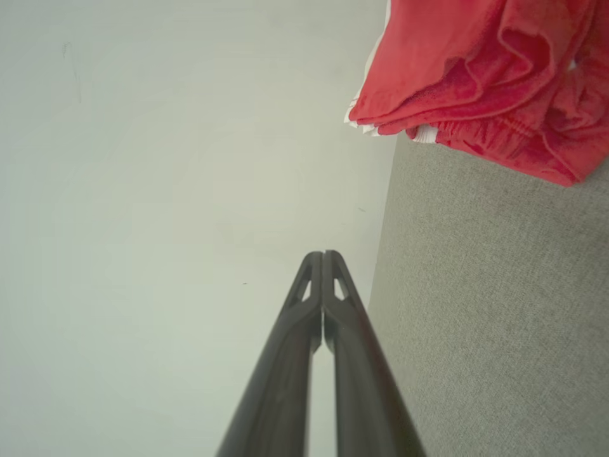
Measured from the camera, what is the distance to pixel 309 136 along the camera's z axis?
57.3 centimetres

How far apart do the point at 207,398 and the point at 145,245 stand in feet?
1.397

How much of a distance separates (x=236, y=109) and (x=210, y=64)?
7.6cm

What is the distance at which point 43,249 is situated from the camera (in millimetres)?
656

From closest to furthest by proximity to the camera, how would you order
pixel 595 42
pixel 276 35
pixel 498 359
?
pixel 595 42 → pixel 498 359 → pixel 276 35

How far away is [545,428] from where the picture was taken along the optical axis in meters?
0.141

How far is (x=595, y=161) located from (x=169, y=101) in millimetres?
593

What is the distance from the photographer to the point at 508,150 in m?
0.146

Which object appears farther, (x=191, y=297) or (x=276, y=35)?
(x=191, y=297)

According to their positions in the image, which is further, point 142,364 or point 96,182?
point 142,364

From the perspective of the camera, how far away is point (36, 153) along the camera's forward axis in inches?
23.69

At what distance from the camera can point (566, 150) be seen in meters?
0.131

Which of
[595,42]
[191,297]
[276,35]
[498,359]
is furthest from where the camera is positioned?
[191,297]

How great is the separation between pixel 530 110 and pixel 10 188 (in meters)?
0.795

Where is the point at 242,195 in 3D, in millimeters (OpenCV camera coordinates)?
(-118, -61, 615)

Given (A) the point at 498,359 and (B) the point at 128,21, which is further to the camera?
(B) the point at 128,21

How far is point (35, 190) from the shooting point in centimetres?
61.8

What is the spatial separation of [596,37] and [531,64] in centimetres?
4.3

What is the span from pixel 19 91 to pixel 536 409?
0.807m

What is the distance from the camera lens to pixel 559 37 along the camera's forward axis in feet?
0.322

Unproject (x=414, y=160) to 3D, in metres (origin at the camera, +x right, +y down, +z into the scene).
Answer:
(0.132, -0.081, 0.372)

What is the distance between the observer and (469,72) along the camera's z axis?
0.126 metres

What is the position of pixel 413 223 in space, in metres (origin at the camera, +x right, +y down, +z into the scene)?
(0.125, -0.006, 0.348)
